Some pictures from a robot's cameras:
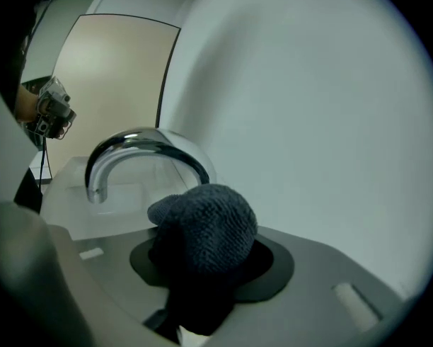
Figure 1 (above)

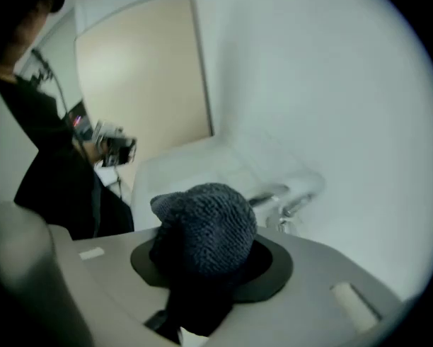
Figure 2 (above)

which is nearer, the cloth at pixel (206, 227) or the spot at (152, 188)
The cloth at pixel (206, 227)

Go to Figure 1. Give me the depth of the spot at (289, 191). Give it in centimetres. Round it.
13 cm

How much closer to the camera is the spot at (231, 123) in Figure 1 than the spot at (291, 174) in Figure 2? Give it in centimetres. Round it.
5 cm

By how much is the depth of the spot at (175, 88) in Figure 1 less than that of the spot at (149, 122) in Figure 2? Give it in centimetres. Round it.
25 cm

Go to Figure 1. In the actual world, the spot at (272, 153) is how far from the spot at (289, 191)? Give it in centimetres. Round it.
6 cm

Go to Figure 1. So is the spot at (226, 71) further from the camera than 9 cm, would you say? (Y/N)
Y

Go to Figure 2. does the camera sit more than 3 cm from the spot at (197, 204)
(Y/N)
Y

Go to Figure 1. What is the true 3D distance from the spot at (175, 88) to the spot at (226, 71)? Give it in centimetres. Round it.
37 cm

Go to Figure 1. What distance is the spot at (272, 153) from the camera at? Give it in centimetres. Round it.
14 cm

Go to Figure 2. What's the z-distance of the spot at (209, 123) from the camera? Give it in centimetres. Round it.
80 cm

